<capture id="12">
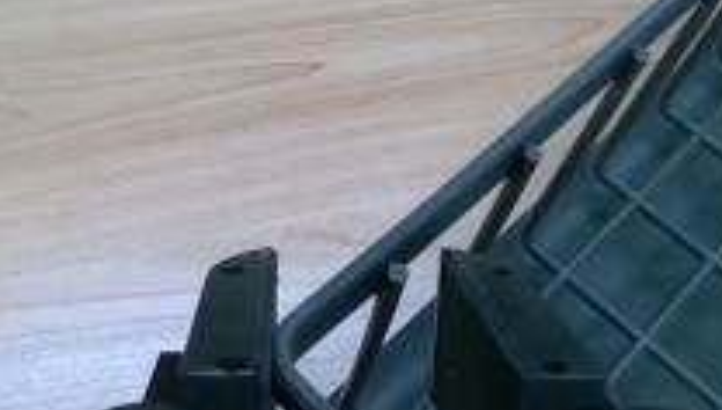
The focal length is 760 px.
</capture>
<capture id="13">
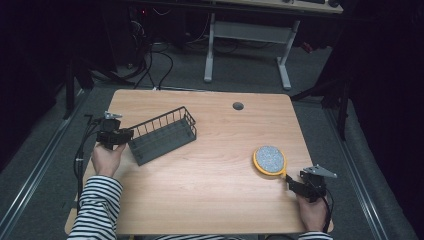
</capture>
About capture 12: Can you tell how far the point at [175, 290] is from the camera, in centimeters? 19.6cm, roughly.
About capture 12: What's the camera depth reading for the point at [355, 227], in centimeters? 21.4cm, roughly.
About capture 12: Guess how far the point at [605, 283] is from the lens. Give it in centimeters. Its depth is about 20.4cm.
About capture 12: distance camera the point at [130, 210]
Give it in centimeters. Its depth is about 20.6cm.
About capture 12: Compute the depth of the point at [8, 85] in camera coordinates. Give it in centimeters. I'd estimate 22.3cm.
